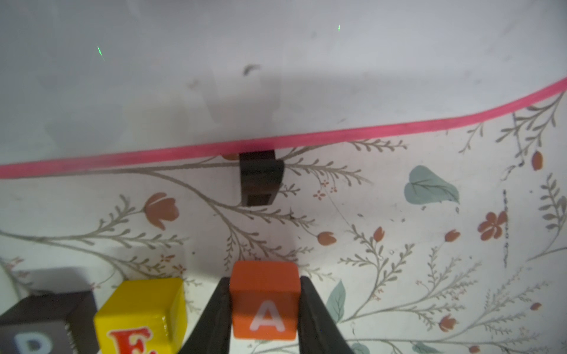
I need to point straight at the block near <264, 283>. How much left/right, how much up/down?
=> 0.2 cm to the left, 1.1 cm up
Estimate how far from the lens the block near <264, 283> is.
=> roughly 8.5 cm
